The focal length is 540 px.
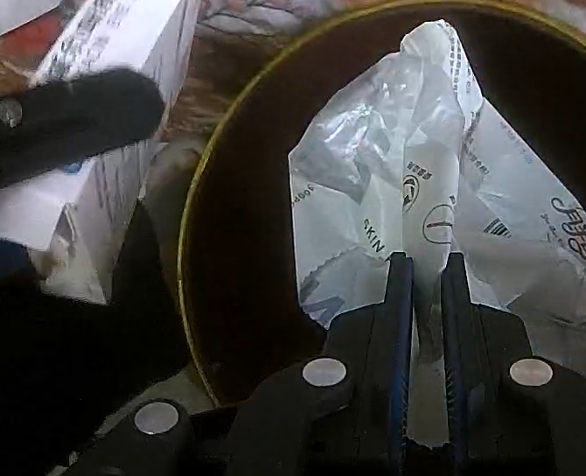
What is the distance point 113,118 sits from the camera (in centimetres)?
11.0

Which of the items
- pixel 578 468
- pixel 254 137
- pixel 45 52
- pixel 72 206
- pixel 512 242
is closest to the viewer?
pixel 578 468

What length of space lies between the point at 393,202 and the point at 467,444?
0.254ft

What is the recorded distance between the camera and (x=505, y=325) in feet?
0.306

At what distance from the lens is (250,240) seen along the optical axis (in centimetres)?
31.9

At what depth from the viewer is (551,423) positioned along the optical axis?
0.066 m

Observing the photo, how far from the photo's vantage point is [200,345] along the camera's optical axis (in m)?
0.272

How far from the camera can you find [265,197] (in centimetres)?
32.2

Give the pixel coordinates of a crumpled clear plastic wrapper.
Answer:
[428,156]

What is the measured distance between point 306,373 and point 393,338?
18 millimetres

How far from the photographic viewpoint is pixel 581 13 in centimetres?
20.2

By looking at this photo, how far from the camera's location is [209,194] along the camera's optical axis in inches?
11.37

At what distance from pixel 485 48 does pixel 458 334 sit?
0.190m

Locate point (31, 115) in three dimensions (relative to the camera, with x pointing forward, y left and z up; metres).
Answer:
(0.096, 0.053, 0.021)

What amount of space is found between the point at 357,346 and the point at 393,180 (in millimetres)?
58

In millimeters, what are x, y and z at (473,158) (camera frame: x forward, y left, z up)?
(140, -49, 21)

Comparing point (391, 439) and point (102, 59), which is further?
point (102, 59)

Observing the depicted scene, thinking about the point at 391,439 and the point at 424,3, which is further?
the point at 424,3
